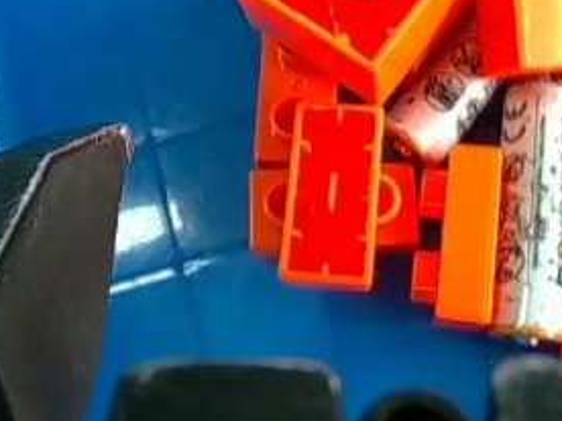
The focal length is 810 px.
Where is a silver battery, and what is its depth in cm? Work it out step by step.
Location: (540, 114)
Edge pixels: (531, 340), (542, 78)
Apparent span = sqrt((542 - 531)**2 + (340 - 78)**2) = 262 px
Physical span ~ 4.6 cm
Depth = focal length * physical span / apparent span = 810 * 4.6 / 262 = 14.2 cm
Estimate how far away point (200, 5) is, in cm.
16.8
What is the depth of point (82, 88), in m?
0.164
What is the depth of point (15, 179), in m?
0.074
